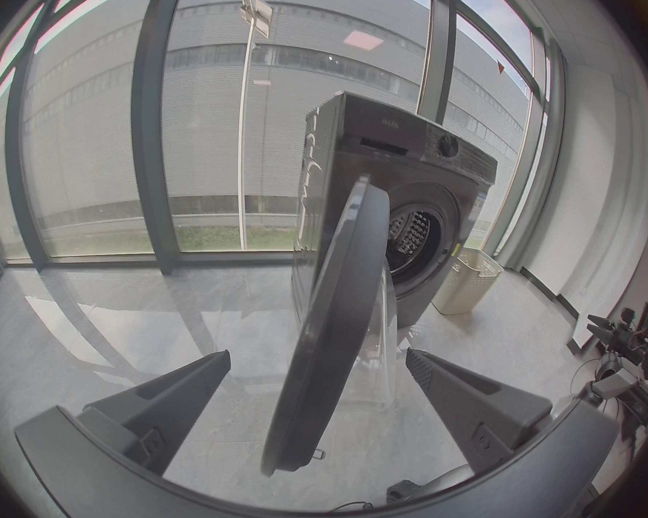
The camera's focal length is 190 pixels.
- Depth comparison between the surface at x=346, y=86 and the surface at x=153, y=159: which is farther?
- The surface at x=346, y=86.
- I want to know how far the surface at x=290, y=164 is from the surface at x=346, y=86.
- ~502 millimeters.
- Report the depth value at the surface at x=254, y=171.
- ~885 millimeters.
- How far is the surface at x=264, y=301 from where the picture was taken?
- ~901 millimeters.
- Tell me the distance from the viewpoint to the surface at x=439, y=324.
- ~940 millimeters.
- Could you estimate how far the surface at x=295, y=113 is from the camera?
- ~768 millimeters.
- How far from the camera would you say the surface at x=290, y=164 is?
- ~910 millimeters.
